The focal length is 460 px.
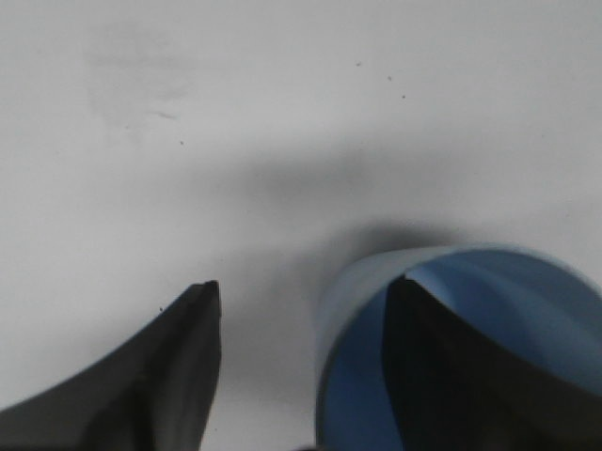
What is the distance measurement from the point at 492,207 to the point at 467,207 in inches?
0.40

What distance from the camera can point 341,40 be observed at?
0.184 metres

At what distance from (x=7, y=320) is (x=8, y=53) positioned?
10.0 centimetres

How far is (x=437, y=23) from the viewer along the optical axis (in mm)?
187

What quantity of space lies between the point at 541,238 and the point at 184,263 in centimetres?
14.3

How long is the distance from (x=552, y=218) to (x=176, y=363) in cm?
16.3

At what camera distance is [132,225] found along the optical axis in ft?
0.576

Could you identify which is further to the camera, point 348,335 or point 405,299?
point 348,335

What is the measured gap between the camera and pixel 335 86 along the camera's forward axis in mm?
183

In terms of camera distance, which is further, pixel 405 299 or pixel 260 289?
pixel 260 289

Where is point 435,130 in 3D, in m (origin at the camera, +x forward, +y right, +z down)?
(0.186, 0.054, -0.030)

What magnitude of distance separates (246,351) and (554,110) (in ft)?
0.516

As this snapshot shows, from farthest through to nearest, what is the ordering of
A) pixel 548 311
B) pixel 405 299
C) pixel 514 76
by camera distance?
pixel 514 76
pixel 548 311
pixel 405 299

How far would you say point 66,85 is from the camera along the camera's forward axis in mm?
175

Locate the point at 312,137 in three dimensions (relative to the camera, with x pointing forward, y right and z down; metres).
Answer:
(0.182, 0.004, -0.027)

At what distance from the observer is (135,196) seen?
6.92 inches

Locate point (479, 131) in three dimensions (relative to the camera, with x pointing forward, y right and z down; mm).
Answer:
(187, 72, -30)

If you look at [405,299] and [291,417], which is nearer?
[405,299]

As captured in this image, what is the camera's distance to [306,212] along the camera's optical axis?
18.1cm

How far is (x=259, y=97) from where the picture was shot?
181 millimetres

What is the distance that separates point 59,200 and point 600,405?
6.83 inches

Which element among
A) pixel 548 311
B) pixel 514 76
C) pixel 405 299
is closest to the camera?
pixel 405 299

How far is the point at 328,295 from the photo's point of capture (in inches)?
7.13
